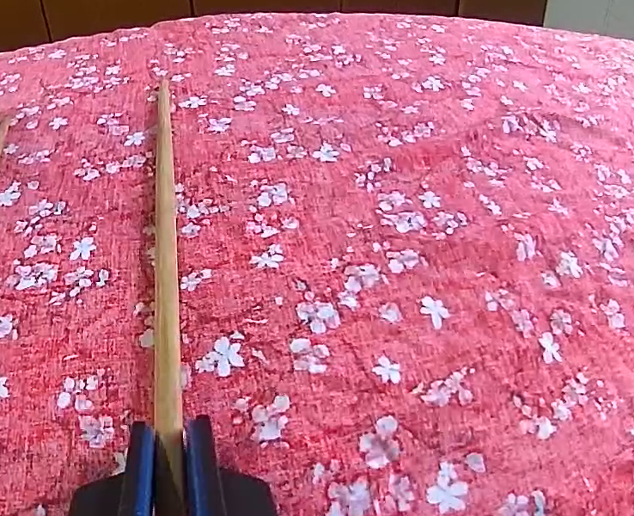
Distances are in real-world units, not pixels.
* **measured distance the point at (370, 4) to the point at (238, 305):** 1438mm
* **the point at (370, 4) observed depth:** 1380mm
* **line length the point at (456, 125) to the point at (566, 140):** 66mm
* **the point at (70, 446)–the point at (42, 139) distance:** 152mm
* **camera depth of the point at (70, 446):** 114mm
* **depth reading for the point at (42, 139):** 210mm
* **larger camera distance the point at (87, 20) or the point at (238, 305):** the point at (87, 20)
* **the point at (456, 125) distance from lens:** 245mm
